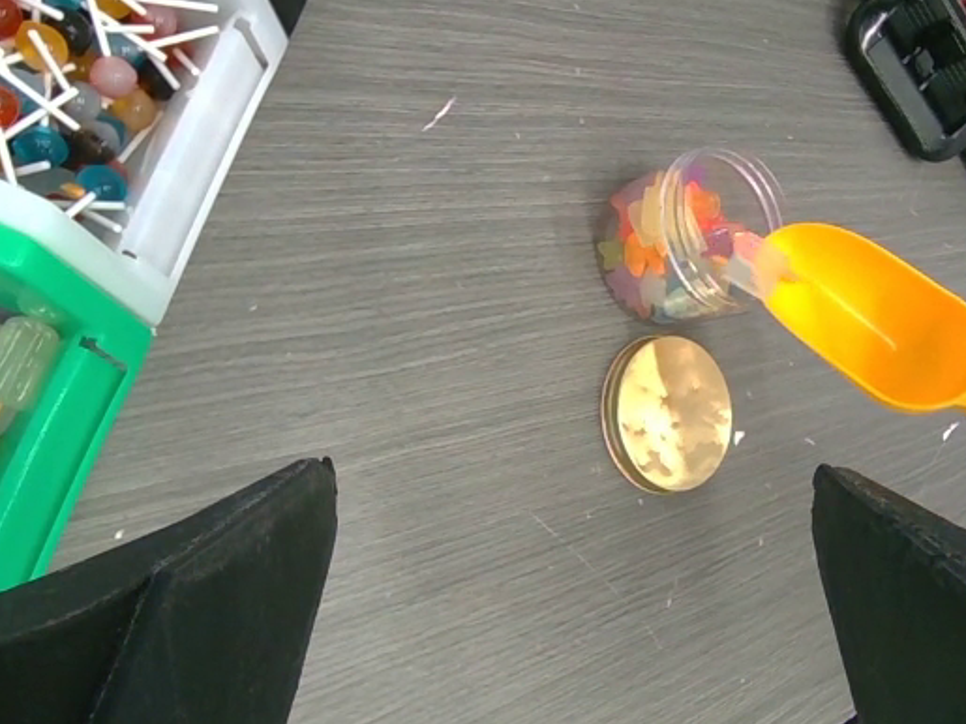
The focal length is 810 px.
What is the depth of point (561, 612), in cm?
38.6
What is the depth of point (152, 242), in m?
0.260
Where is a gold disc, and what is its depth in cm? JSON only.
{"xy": [664, 391], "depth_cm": 42.4}
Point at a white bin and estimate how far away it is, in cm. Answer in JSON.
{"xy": [173, 184], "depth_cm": 26.4}
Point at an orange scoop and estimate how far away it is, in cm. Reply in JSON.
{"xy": [897, 332], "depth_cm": 37.8}
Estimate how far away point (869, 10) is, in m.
0.557
